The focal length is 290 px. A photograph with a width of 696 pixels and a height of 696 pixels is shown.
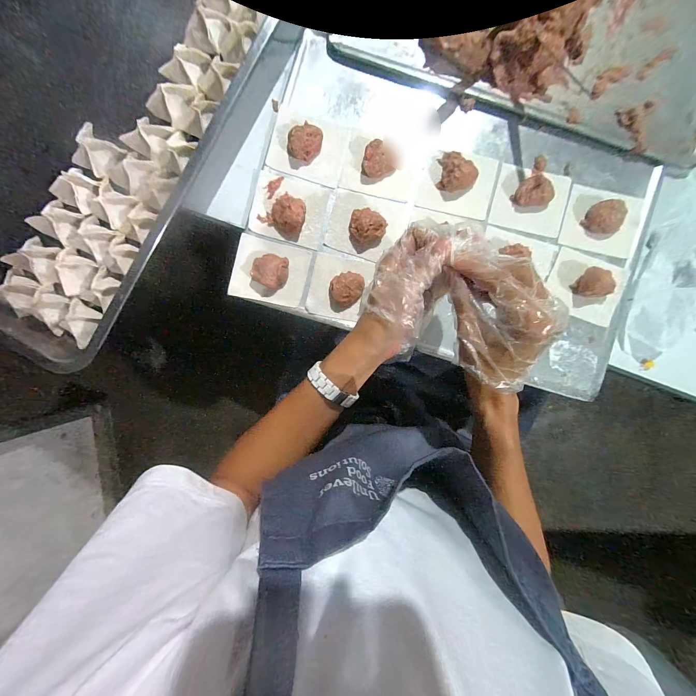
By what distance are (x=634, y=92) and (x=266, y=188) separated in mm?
440

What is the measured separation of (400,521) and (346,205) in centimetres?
32.8

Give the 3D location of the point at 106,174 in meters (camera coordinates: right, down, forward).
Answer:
(-0.270, -0.194, 0.328)

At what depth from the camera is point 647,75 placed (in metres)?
0.342

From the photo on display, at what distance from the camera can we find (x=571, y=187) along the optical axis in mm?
352

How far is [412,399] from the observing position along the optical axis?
0.362m

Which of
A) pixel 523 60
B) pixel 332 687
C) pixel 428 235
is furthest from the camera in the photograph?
pixel 523 60

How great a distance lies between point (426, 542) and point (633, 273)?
38.7 cm

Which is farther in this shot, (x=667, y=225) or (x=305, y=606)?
(x=667, y=225)

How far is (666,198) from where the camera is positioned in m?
0.348

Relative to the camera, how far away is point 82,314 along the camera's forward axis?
332 millimetres

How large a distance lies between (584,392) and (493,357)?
0.702ft

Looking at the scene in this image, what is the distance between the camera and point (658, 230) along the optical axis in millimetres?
347

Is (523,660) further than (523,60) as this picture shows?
No

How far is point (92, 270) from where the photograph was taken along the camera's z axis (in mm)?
332

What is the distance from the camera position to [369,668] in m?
0.138

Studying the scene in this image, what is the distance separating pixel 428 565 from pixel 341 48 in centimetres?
51.4

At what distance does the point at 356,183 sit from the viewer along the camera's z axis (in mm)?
348

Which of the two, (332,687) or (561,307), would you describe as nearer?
(332,687)

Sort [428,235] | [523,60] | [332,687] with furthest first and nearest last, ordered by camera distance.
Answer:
[523,60] > [428,235] > [332,687]

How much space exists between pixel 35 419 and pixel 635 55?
1.385 m

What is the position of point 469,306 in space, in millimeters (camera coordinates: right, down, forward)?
(97, -33, 235)

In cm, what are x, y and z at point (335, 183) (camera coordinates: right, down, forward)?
(-1.5, -19.5, 34.7)
